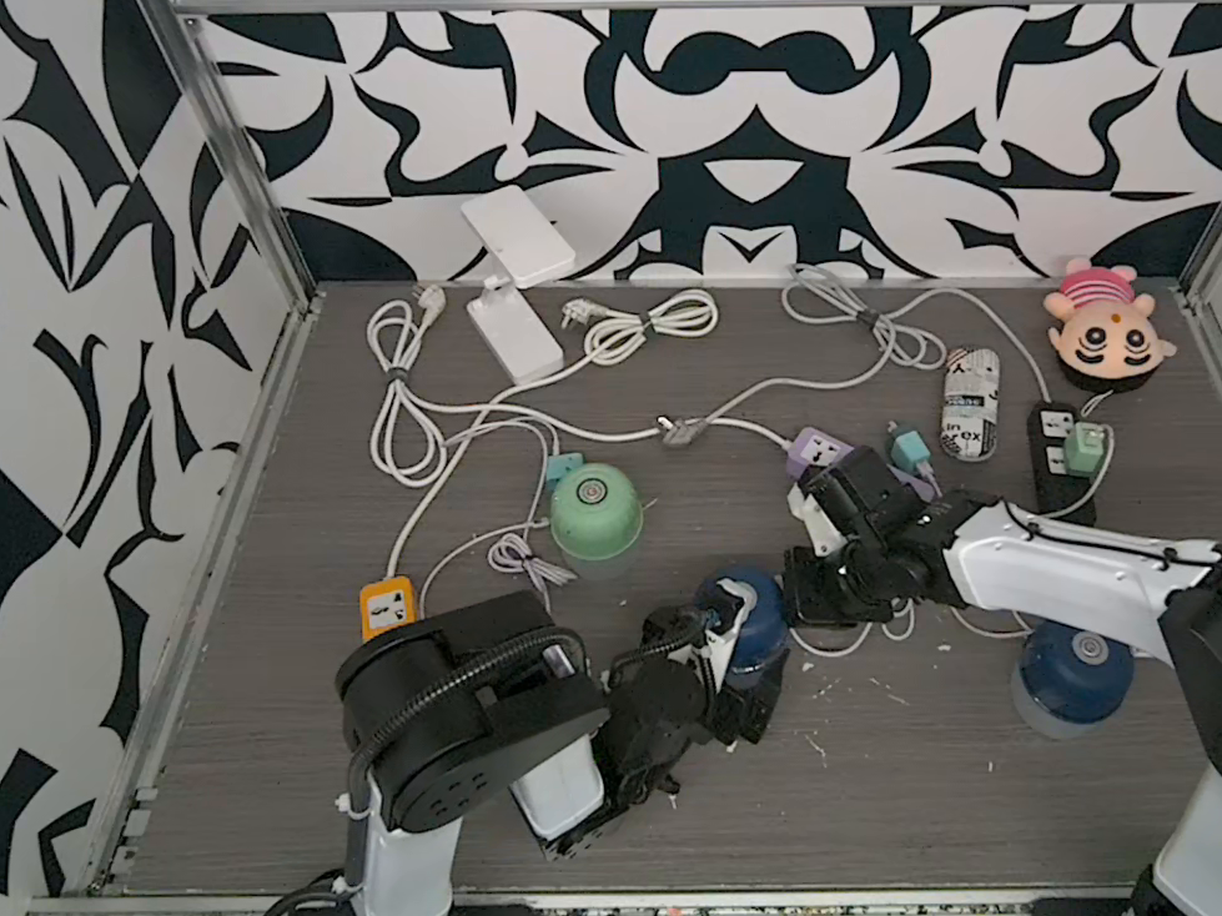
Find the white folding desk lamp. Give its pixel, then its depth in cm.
(524, 251), 91.0 cm
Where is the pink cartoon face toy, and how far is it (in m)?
(1104, 335), 1.065 m
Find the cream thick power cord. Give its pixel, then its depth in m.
(680, 431), 1.049 m
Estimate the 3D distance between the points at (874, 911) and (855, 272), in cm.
74.8
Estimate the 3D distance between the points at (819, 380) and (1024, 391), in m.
0.241
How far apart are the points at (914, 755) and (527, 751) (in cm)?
48.1
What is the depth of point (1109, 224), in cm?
119.7
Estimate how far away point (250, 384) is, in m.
1.168
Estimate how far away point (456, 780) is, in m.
0.469
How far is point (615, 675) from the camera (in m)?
0.695
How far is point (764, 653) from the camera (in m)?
0.827
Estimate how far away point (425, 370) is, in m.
1.138
